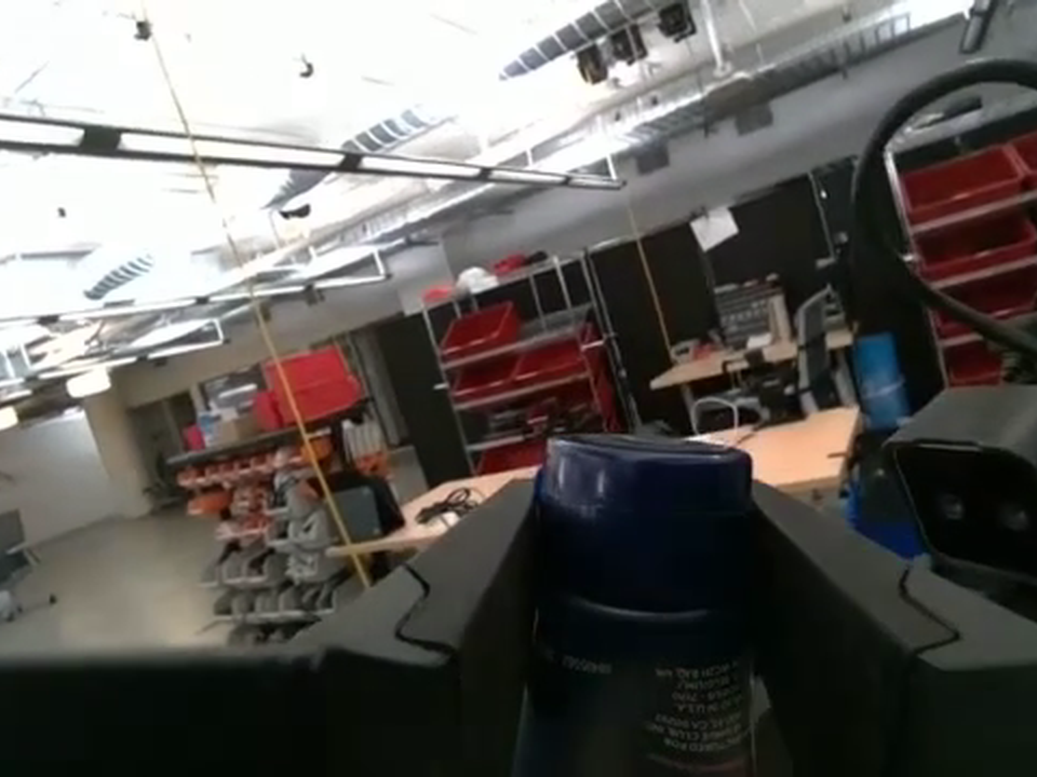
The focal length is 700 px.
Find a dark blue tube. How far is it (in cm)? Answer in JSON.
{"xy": [638, 711], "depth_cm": 8.9}
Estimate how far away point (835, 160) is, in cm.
471.6
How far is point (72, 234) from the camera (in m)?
4.206
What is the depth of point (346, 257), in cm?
570.0
